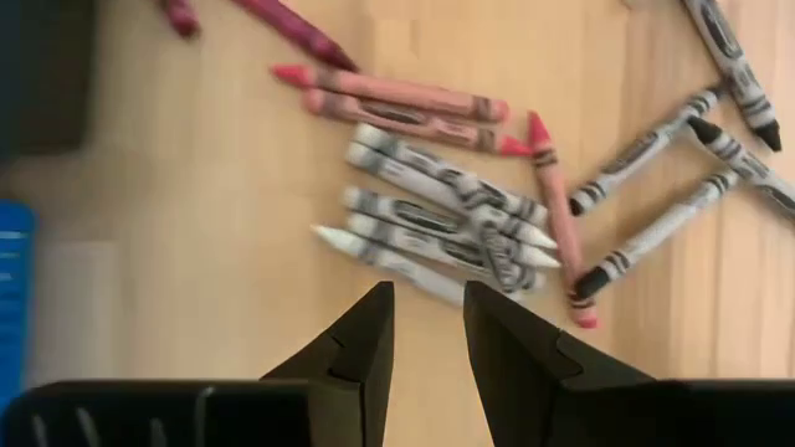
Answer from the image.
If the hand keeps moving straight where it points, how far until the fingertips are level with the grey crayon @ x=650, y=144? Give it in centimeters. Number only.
7.5
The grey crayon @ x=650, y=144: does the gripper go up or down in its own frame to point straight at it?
up
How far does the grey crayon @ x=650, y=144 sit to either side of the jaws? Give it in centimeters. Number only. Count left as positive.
-9.7
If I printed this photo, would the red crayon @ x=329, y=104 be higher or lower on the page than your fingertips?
higher
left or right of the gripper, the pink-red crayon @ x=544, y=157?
right
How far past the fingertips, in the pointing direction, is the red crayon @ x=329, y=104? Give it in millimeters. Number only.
65
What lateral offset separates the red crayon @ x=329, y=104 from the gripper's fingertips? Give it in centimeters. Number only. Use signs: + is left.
+3.6
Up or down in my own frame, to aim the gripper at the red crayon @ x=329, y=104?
up
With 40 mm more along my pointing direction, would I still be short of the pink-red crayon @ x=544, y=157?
yes
